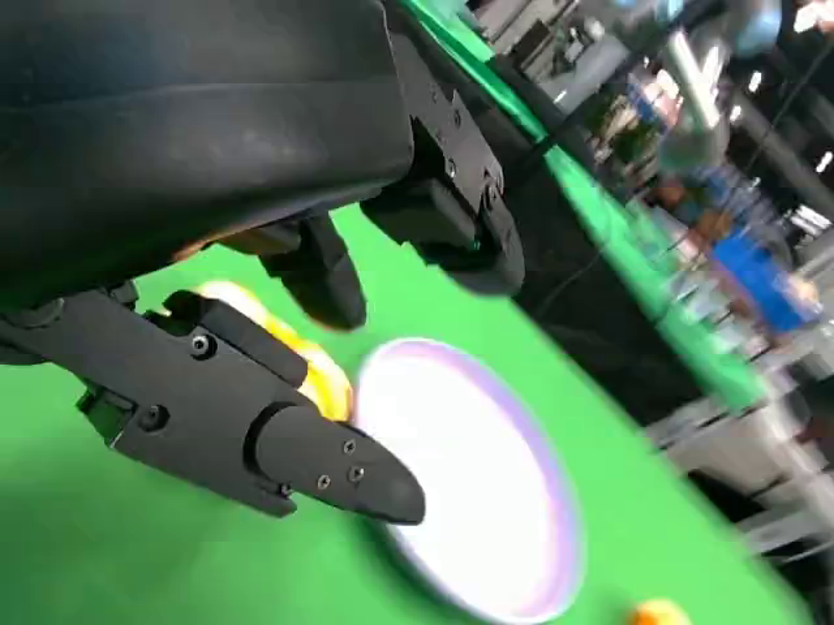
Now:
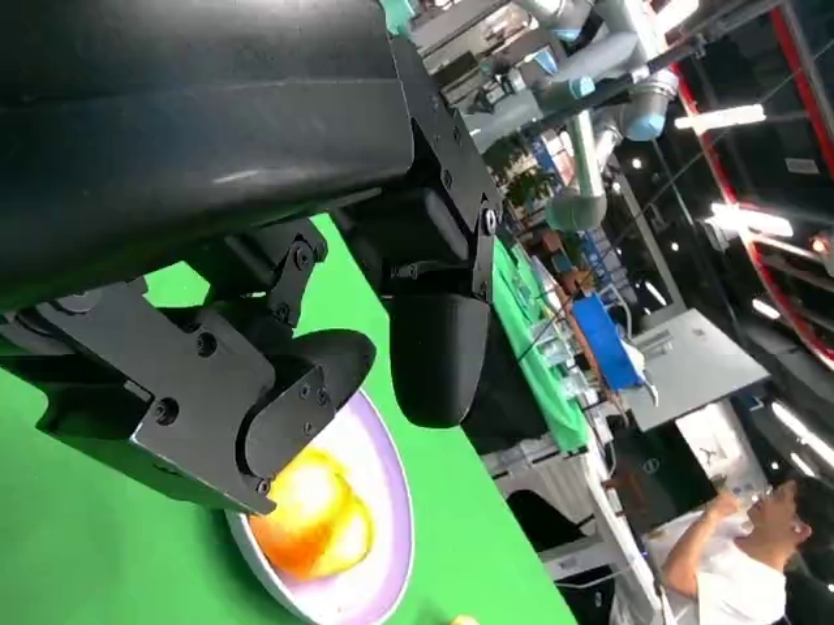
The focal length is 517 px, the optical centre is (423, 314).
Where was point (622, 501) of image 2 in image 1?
[824, 454]
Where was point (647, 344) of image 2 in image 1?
[814, 274]
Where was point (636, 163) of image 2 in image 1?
[755, 77]
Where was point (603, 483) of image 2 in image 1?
[797, 438]
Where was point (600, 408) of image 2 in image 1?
[771, 355]
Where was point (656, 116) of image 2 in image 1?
[768, 12]
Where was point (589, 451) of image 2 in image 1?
[766, 405]
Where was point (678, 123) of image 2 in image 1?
[800, 13]
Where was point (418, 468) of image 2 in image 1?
[572, 451]
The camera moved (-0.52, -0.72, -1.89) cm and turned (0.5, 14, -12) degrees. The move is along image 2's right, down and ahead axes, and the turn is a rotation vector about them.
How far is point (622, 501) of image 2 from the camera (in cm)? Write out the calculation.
Same point in image 1: (824, 454)
Lens distortion: small
Without the rotation = (824, 454) rotated by (-0.5, -14, 12) degrees = (621, 498)
Parallax in y = 498 - 501 = -3 px, too small to triangulate
Depth ≈ 151.1 cm
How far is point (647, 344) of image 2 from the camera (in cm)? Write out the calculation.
Same point in image 1: (814, 274)
Lens distortion: small
Without the rotation = (814, 274) rotated by (-0.5, -14, 12) degrees = (644, 343)
Parallax in x = 644 - 647 = -3 px, too small to triangulate
Depth ≈ 181.6 cm
